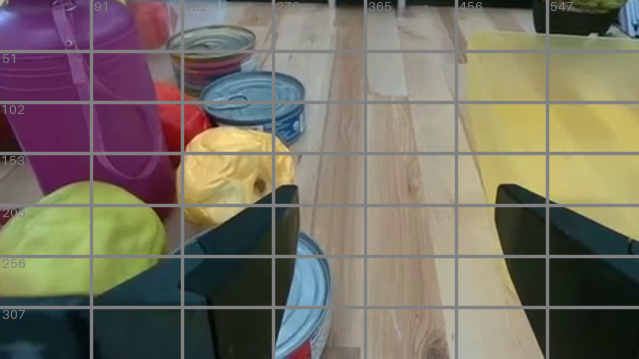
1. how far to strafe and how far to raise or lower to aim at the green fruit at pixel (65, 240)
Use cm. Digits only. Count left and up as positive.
(13.3, -5.2)
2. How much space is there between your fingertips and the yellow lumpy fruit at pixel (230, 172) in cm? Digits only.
15.6
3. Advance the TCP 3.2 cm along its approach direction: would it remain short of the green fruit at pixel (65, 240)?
Yes
